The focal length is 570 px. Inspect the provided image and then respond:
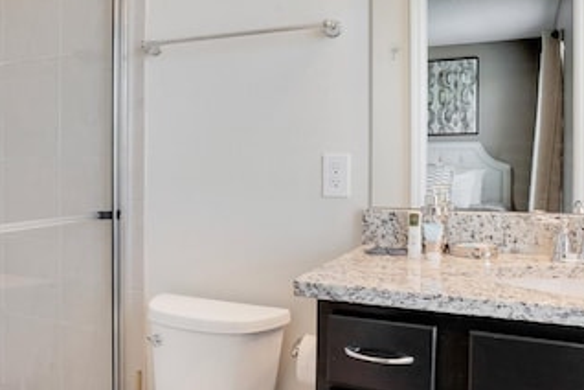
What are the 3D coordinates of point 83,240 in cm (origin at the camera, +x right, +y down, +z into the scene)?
(-76, 16, 199)

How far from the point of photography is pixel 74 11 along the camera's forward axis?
77.8 inches

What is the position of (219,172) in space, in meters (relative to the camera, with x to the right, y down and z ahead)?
(-0.24, -0.08, 1.85)

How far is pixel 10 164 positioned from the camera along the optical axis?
2.00 metres

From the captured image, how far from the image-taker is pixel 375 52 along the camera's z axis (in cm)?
168

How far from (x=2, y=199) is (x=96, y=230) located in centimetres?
36

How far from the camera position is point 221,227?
6.09 feet

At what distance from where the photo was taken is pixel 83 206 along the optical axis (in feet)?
6.41

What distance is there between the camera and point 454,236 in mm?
1606

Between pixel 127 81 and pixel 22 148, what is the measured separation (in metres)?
0.46

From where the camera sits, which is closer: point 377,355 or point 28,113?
point 377,355

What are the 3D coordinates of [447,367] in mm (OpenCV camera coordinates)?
(275, 310, 1070)

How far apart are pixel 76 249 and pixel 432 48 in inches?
53.6

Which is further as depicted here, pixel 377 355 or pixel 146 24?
pixel 146 24

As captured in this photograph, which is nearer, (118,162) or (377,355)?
(377,355)

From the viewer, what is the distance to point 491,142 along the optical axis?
1586 mm

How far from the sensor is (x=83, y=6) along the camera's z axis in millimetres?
1969

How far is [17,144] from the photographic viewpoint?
201 centimetres

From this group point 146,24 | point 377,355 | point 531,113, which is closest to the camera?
point 377,355

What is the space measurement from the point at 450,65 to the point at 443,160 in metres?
0.26

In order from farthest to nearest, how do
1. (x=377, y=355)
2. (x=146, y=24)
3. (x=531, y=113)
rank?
(x=146, y=24) > (x=531, y=113) > (x=377, y=355)

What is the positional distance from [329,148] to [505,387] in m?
0.87

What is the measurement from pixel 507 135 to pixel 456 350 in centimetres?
72
